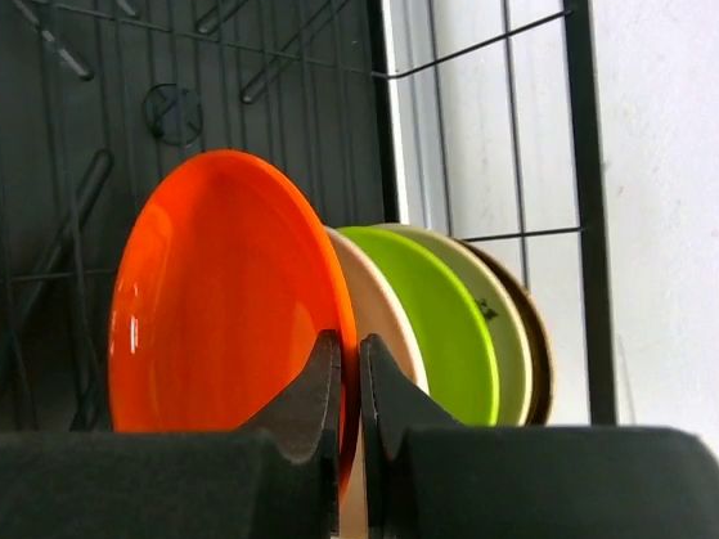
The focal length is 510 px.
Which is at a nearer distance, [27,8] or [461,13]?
[27,8]

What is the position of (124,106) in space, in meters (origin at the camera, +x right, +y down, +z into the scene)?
(-0.125, -0.087, 0.267)

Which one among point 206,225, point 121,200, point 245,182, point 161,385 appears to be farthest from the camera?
point 121,200

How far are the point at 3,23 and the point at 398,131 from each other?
0.802ft

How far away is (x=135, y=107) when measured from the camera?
0.271 metres

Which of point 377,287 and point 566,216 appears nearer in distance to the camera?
point 377,287

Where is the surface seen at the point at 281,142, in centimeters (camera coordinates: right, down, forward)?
(-5.1, -8.2, 32.8)

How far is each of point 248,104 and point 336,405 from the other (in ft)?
0.855

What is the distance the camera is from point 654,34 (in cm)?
35.9

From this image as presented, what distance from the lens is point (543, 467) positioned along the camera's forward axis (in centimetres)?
3.2

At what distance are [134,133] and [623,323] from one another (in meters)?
0.367

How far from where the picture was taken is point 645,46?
0.364 meters

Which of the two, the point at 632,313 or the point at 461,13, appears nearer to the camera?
the point at 632,313

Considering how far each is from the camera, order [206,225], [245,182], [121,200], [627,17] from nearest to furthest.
[245,182] → [206,225] → [121,200] → [627,17]

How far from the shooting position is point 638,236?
0.378 m

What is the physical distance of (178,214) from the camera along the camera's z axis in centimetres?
19.4

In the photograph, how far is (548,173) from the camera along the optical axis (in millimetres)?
421

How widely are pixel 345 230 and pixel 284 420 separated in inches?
7.29

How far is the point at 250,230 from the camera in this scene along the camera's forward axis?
178mm

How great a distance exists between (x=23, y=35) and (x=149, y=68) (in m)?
0.059

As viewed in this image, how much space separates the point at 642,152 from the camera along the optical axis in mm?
371

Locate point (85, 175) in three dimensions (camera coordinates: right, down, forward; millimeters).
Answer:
(-138, -47, 254)

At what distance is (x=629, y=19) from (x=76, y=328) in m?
0.417
